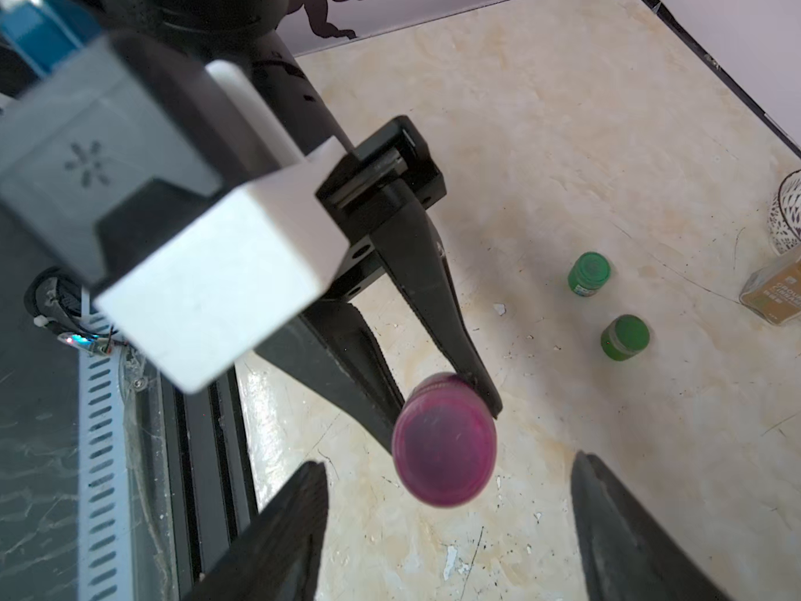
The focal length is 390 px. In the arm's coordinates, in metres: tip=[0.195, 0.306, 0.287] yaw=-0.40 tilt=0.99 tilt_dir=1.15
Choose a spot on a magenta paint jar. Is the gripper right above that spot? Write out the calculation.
Magenta paint jar: at (443, 438)
Going straight down, the gripper lands at: (445, 485)
Gap right in the image: about -0.002 m
Gap up in the image: about 0.011 m
Image right, in the arm's axes = (cos(yaw), sin(yaw)) = (cos(-0.40), sin(-0.40)) = (0.921, -0.389)
Image up, in the arm's axes = (-sin(yaw), cos(yaw)) = (0.389, 0.921)
Move = gap right * image right + gap up * image up = -0.002 * (0.921, -0.389) + 0.011 * (0.389, 0.921) = (0.002, 0.011) m
New position = tip + move = (0.195, 0.306) + (0.002, 0.011) = (0.197, 0.317) m
Distance to move = sqrt(0.002^2 + 0.011^2) = 0.011 m
Lined up (within 0.02 m)? 0.011 < 0.02, so yes
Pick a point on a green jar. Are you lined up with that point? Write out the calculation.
Green jar: at (625, 337)
Going straight down, the gripper lands at: (445, 485)
Gap right in the image: about 0.169 m
Gap up in the image: about 0.119 m
Image right, in the arm's axes = (cos(yaw), sin(yaw)) = (cos(-0.40), sin(-0.40)) = (0.921, -0.389)
Image up, in the arm's axes = (-sin(yaw), cos(yaw)) = (0.389, 0.921)
Move = gap right * image right + gap up * image up = 0.169 * (0.921, -0.389) + 0.119 * (0.389, 0.921) = (0.202, 0.044) m
New position = tip + move = (0.195, 0.306) + (0.202, 0.044) = (0.397, 0.350) m
Distance to move = sqrt(0.202^2 + 0.044^2) = 0.207 m
Lined up (within 0.02 m)? 0.207 >= 0.02, so no
